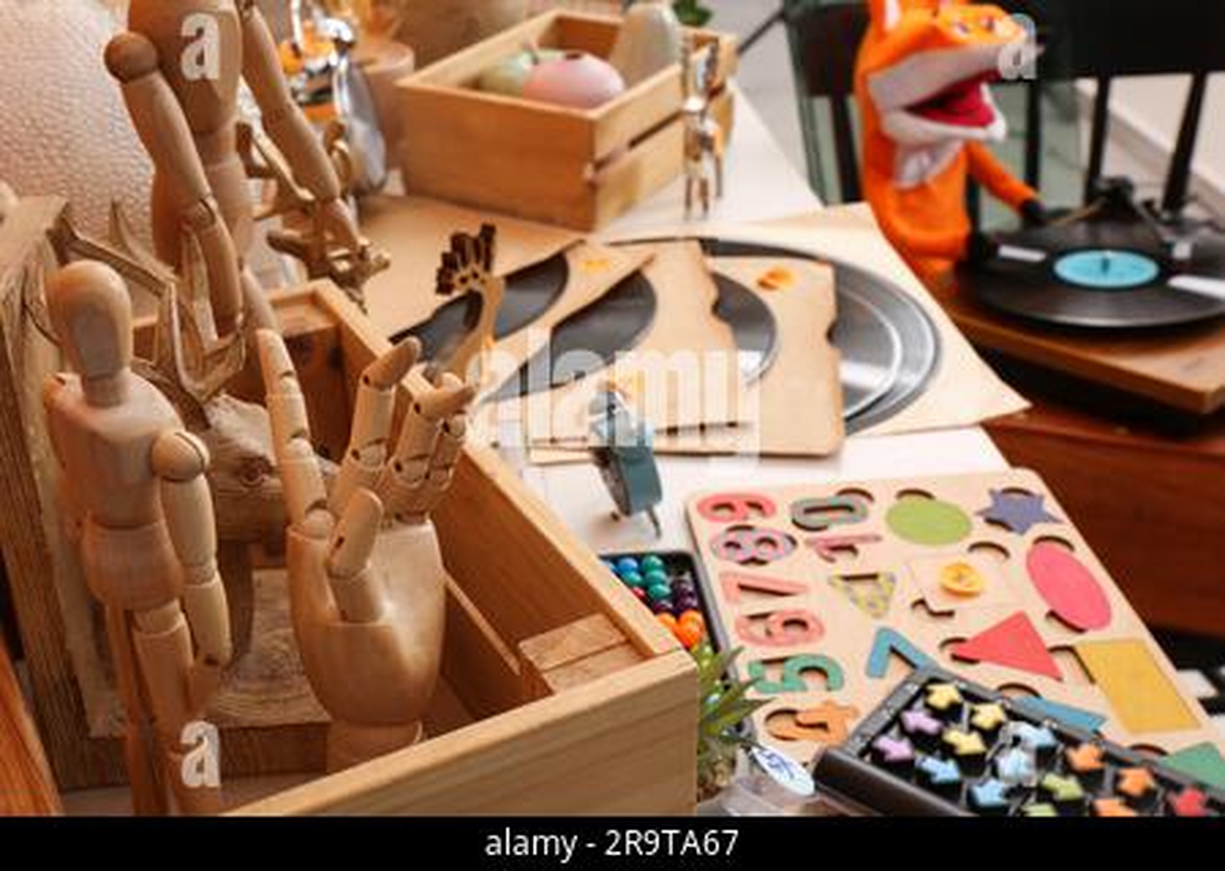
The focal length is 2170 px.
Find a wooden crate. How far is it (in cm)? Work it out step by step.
Pixel: (548, 134)
Edges: (404, 142), (730, 121)
Span in the image = sqrt((730 - 404)^2 + (142 - 121)^2) = 327 px
True span ≈ 23.1 cm
Distance = focal length * true span / span in the image = 2170 * 23.1 / 327 = 153.3 cm
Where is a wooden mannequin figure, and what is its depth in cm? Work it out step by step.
Pixel: (137, 534)
Edges: (83, 262), (191, 812)
Span in the image = sqrt((191 - 83)^2 + (812 - 262)^2) = 561 px
True span ≈ 21.3 cm
Distance = focal length * true span / span in the image = 2170 * 21.3 / 561 = 82.4 cm
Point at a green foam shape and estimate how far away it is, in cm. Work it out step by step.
Pixel: (929, 521)
Edges: (886, 515), (970, 529)
Span in the image = sqrt((970 - 886)^2 + (529 - 515)^2) = 85 px
True span ≈ 4.7 cm
Distance = focal length * true span / span in the image = 2170 * 4.7 / 85 = 120.0 cm
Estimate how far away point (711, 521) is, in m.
1.193
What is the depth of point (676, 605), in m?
1.104
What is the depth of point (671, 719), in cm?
84.9
